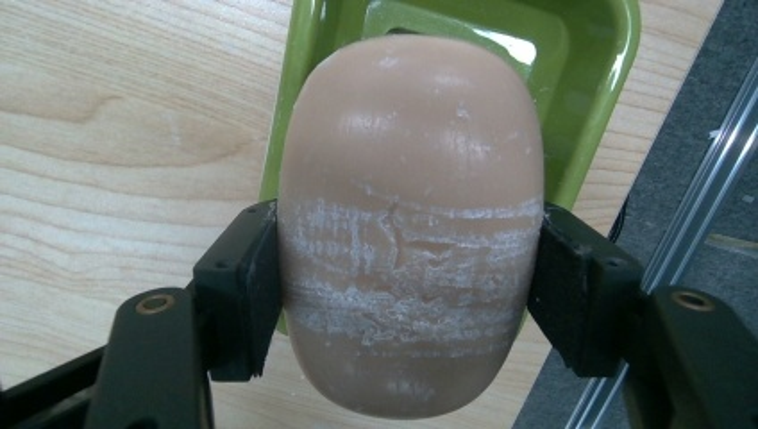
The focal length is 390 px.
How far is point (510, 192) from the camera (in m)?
0.07
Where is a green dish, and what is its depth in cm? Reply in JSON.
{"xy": [567, 42], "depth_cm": 12.4}
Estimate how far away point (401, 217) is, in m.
0.07
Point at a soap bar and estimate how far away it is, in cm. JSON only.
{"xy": [408, 210], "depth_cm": 6.8}
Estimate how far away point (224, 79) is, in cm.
13.8
